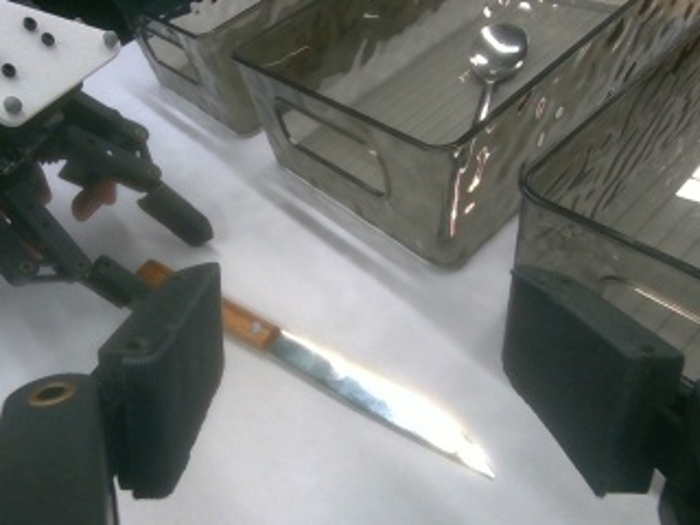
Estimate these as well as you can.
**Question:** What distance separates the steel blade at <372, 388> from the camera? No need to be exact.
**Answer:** The steel blade at <372, 388> sits about 20 centimeters away.

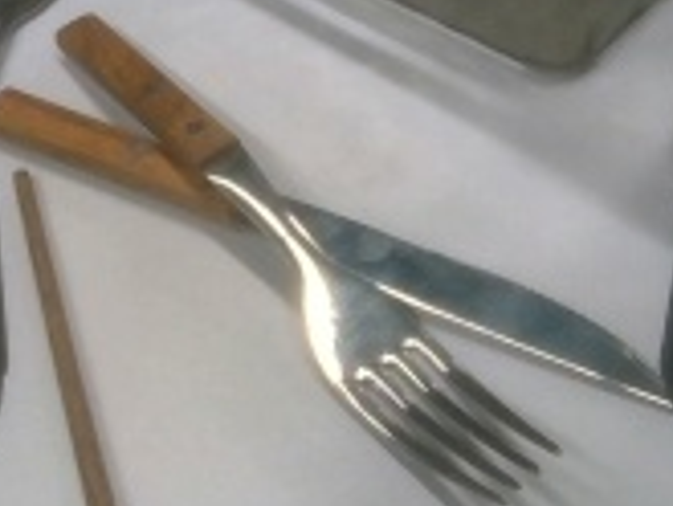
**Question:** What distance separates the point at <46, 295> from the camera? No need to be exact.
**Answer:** The point at <46, 295> sits about 22 centimeters away.

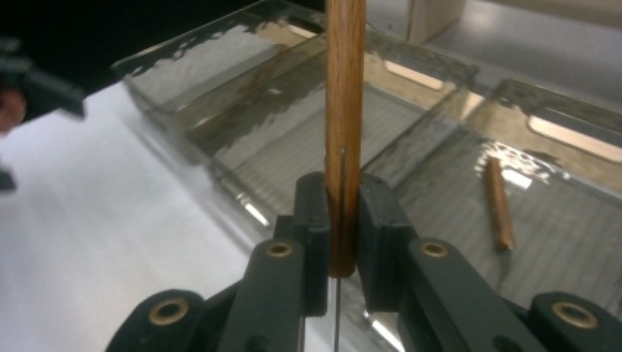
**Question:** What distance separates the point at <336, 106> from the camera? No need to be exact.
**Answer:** The point at <336, 106> sits about 8 centimeters away.

